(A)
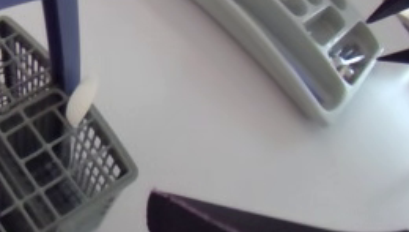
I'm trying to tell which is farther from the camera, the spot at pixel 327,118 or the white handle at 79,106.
I'd go with the spot at pixel 327,118.
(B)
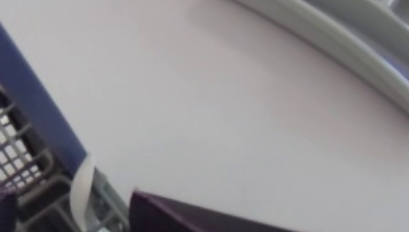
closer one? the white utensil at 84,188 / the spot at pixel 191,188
The white utensil at 84,188 is the nearer one.
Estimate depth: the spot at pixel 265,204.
It's 26.3 centimetres away.
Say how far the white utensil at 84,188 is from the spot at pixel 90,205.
It comes to 1.6 centimetres.
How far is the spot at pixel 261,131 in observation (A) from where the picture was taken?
It's 40.3 centimetres away.
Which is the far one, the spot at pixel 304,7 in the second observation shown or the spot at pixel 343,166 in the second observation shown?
I'd go with the spot at pixel 304,7 in the second observation shown.
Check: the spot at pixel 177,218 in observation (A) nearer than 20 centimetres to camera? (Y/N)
Y
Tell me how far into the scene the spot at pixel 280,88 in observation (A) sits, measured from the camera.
The camera is 45.3 centimetres from the spot at pixel 280,88 in observation (A).
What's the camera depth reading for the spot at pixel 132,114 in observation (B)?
Maybe 31.1 centimetres.
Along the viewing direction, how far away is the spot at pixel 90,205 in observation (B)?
Close to 13.0 centimetres.
